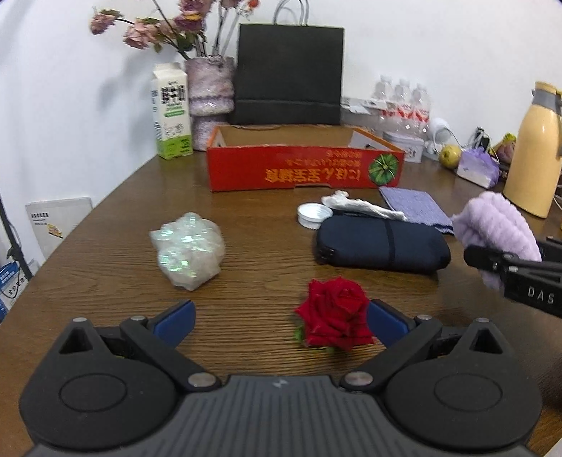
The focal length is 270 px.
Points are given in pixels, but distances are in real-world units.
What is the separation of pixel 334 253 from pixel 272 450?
213 mm

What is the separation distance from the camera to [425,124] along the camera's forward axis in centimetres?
66.2

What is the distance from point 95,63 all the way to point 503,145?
1352 millimetres

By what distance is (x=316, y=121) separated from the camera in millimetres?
602

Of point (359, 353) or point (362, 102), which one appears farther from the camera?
point (362, 102)

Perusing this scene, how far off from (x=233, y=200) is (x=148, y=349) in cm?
31.5

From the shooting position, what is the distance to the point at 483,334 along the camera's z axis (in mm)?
73

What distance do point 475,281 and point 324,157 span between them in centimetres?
27.3

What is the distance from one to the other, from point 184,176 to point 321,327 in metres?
0.40

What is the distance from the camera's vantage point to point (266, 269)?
0.24m

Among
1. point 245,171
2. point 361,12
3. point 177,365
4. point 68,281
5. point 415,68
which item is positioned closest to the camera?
point 177,365

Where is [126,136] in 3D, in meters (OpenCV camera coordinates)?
(-0.473, -0.285, 0.690)

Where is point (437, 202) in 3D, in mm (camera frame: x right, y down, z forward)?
(270, -47, 405)

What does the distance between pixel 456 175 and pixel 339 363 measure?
63.2 centimetres

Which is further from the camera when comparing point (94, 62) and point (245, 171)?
point (94, 62)

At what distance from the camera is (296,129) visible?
0.58 m

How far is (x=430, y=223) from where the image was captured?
0.32 meters

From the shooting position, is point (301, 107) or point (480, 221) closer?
point (480, 221)

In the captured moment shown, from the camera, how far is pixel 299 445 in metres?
0.04

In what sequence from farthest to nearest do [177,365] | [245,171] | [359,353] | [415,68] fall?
[415,68]
[245,171]
[359,353]
[177,365]

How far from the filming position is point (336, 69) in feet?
1.75

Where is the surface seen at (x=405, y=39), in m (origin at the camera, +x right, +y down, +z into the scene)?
(0.363, -0.556, 0.577)

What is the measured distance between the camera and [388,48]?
0.60m
